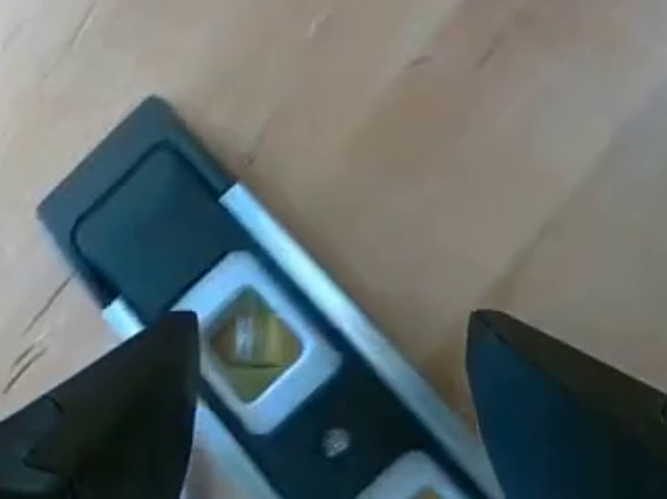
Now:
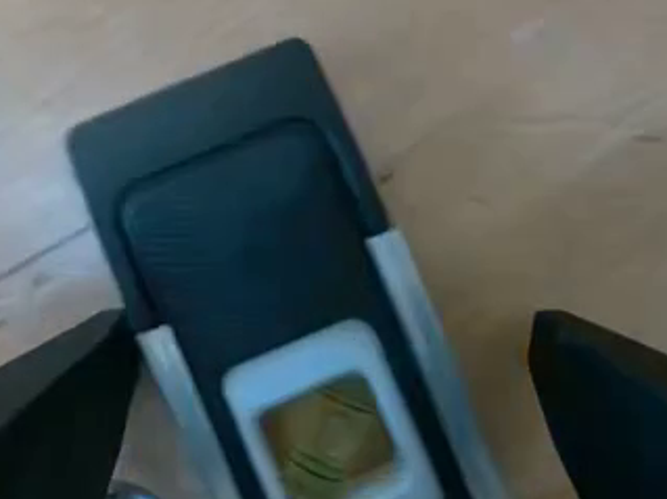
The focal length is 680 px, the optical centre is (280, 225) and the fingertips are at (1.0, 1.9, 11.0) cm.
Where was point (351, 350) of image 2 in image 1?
[239, 272]
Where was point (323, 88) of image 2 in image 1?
[173, 119]
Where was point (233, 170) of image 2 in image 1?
[132, 188]
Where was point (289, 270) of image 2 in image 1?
[183, 233]
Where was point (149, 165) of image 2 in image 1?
[84, 207]
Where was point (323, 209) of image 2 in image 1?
[191, 190]
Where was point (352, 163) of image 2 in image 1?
[202, 156]
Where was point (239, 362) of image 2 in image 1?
[169, 305]
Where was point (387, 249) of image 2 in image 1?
[235, 200]
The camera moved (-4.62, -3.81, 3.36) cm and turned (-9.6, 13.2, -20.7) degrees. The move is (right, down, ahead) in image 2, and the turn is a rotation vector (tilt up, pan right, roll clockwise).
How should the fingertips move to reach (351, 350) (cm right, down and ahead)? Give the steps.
In image 1: (239, 272)
Lens distortion: small
With the camera's turn undone = (239, 272) rotated by (9.6, -13.2, 20.7) degrees = (85, 112)
Disparity in x = 85 - 351 = -266 px
Pixels from centre = 85 - 280 = -195 px
Depth = (focal length * move right - pixels from centre * move ahead) / disparity = (680 * (-4.62) - (-195) * 3.36) / (-266) = (-3141.6 - (-655.2)) / (-266) = -2486.4 / (-266) = 9.3 cm
Right of the camera = (x - centre x) * depth / focal length = (351 - 280) * 9.3 / 680 = 1.0 cm
Down from the camera = (y - centre y) * depth / focal length = (350 - 225) * 9.3 / 680 = 1.7 cm
Offset = (right, down, depth) - fingertips = (1.0, 1.7, 9.3) - (1.0, 1.9, 11.0) = (0.0, -0.2, -1.7) cm
Is that point where the fingertips would close? yes
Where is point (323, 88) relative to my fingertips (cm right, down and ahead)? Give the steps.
In image 1: (173, 119)
Lens distortion: small
With the camera's turn undone = (173, 119) rotated by (9.6, -13.2, 20.7) degrees = (70, -75)
Disparity in x = 70 - 323 = -253 px
Pixels from centre = 70 - 280 = -210 px
Depth = (focal length * move right - pixels from centre * move ahead) / disparity = (680 * (-4.62) - (-210) * 3.36) / (-253) = (-3141.6 - (-705.6)) / (-253) = -2436 / (-253) = 9.6 cm
Right of the camera = (x - centre x) * depth / focal length = (323 - 280) * 9.6 / 680 = 0.6 cm
Down from the camera = (y - centre y) * depth / focal length = (88 - 225) * 9.6 / 680 = -1.9 cm
Offset = (right, down, depth) - fingertips = (0.6, -1.9, 9.6) - (1.0, 1.9, 11.0) = (-0.4, -3.8, -1.4) cm
Is that point where the fingertips would close? no
